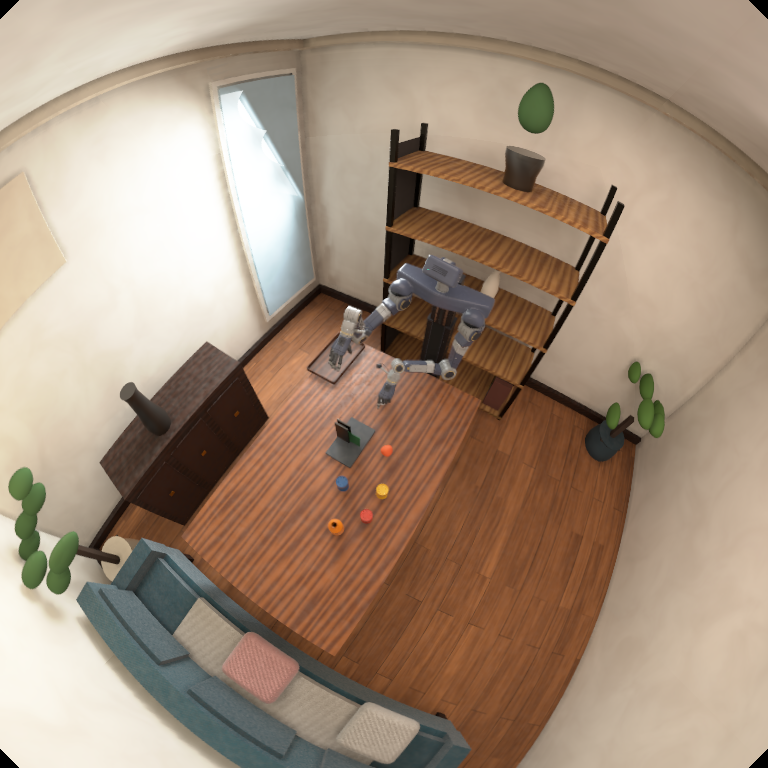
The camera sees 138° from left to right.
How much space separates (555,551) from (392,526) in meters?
1.574

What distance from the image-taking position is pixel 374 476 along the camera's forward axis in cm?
161.3

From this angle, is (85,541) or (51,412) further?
(85,541)

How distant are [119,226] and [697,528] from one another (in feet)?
13.378

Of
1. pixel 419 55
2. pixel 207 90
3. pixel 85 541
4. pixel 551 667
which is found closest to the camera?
pixel 207 90

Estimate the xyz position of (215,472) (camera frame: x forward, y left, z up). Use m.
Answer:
(2.189, 1.314, -0.690)

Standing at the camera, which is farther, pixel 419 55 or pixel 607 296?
pixel 607 296

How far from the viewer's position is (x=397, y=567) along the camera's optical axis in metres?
2.007

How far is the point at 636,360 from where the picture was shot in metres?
2.055

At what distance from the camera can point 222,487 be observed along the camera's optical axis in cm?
152.0

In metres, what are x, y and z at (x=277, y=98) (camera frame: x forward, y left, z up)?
(1.564, 0.771, 2.067)

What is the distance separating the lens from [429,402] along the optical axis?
188.0cm

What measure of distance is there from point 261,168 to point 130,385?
1.757m

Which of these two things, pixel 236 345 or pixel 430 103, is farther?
pixel 236 345

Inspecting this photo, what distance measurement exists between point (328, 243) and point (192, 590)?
318.2 cm

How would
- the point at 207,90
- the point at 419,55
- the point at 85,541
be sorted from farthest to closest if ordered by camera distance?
the point at 85,541
the point at 419,55
the point at 207,90

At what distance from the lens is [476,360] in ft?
7.790

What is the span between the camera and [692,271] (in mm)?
1314

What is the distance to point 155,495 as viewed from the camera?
1.633m

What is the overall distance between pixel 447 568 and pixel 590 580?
1.266 m

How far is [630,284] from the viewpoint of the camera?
1699 millimetres

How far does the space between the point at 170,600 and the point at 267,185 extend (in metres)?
2.990

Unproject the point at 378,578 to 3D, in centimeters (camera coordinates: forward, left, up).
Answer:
(131.7, 2.6, -91.9)
